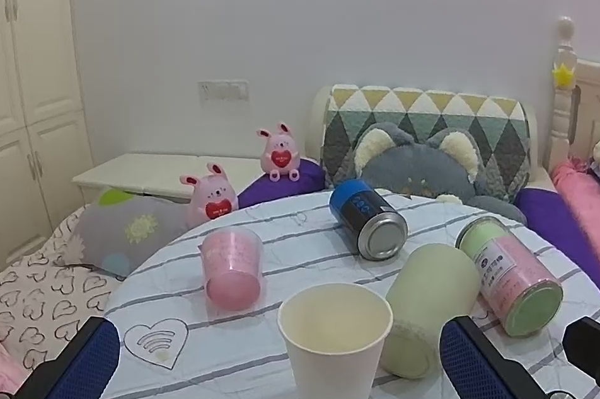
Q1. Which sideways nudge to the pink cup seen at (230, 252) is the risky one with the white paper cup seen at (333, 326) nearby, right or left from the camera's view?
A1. right

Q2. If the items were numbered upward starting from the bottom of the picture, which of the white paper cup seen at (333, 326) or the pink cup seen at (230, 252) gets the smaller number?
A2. the white paper cup

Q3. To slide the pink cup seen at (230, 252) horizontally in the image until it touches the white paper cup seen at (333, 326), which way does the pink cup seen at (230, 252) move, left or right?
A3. right

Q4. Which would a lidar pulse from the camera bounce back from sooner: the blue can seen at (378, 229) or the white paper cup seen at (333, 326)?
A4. the white paper cup

